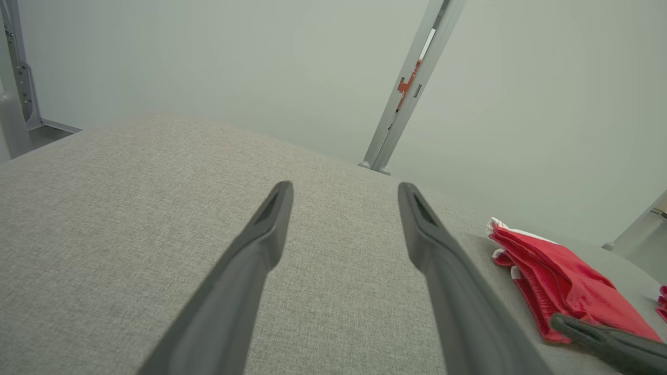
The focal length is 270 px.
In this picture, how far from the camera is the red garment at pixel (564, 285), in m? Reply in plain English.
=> In camera coordinates, the red garment at pixel (564, 285) has a depth of 0.252 metres.
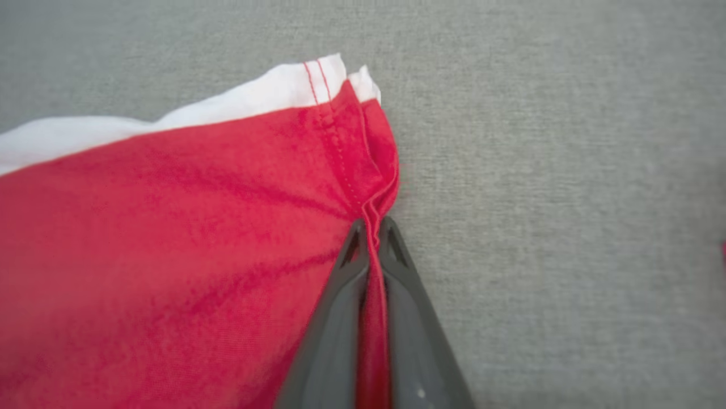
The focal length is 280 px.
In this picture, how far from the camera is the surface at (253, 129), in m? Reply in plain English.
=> In camera coordinates, the surface at (253, 129) has a depth of 0.109 metres.
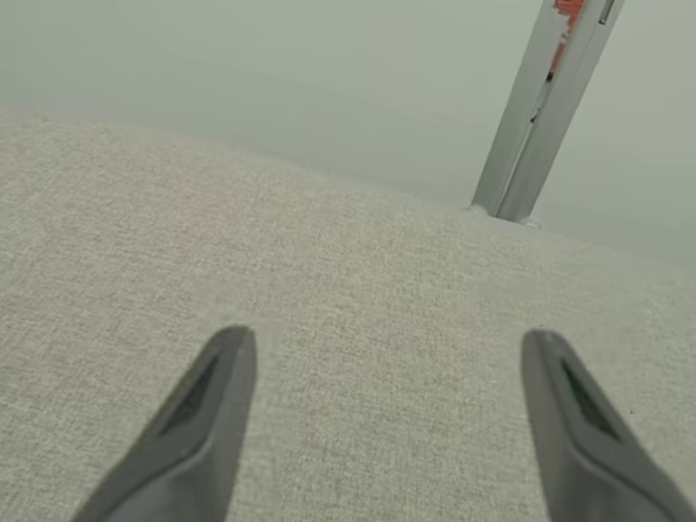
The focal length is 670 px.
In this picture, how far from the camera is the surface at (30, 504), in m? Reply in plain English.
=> In camera coordinates, the surface at (30, 504) has a depth of 0.192 metres.
